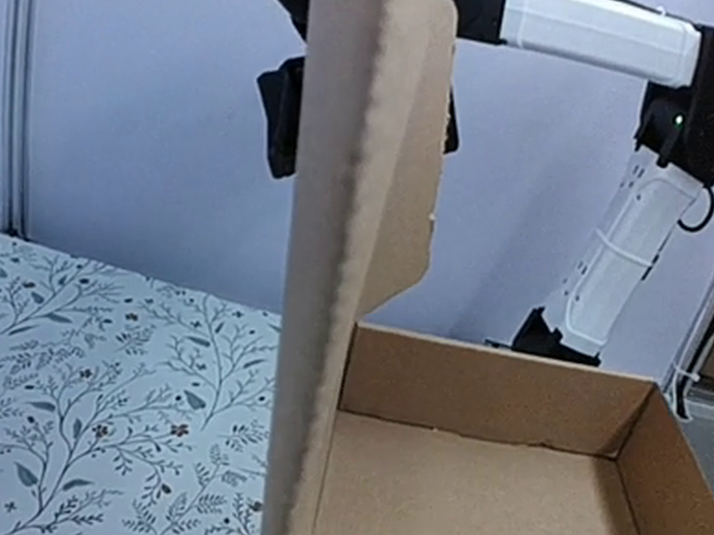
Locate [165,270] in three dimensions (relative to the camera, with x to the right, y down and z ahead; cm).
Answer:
(-28.1, 0.5, 89.3)

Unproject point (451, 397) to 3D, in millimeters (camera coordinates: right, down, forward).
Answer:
(54, 73, 348)

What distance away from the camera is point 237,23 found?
74.3 cm

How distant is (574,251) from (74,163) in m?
0.71

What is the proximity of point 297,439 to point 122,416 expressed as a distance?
566 millimetres

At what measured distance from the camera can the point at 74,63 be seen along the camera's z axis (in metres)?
0.79

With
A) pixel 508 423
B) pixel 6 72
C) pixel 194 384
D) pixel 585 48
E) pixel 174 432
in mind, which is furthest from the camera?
pixel 6 72

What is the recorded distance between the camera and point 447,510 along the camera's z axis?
0.977ft

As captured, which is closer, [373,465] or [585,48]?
[373,465]

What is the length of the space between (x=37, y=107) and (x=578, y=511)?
86.0 centimetres

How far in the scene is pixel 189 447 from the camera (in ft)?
1.82

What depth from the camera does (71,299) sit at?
2.371 feet

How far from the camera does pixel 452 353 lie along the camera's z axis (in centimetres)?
33.8

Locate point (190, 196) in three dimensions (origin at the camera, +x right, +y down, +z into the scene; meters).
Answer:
(-0.228, -0.098, 0.842)

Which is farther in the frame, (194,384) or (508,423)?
(194,384)

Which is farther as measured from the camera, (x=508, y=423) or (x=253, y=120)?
(x=253, y=120)

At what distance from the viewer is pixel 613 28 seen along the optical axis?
440mm

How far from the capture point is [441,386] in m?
0.35

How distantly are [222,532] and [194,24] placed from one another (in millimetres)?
606

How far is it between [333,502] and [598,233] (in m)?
0.39

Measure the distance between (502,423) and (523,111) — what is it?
0.49 meters

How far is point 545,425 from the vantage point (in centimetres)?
34.6

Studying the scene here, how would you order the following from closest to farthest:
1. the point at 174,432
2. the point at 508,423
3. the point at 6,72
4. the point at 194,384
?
the point at 508,423, the point at 174,432, the point at 194,384, the point at 6,72
